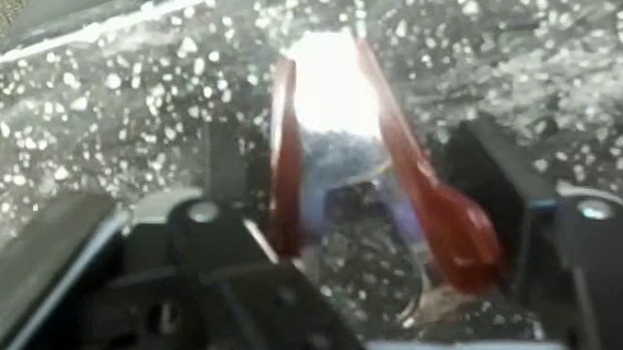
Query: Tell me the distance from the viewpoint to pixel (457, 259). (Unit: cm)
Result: Estimated at 15.3 centimeters.
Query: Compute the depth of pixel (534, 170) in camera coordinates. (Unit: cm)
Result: 15.0 centimeters or so.
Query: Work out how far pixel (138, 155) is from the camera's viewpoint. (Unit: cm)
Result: About 18.4 centimeters.
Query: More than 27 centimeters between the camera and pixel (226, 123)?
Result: nope
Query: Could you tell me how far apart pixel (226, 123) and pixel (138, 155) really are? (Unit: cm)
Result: Roughly 2.2 centimeters in a straight line.
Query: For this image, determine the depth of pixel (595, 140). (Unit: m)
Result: Its depth is about 0.177 meters.
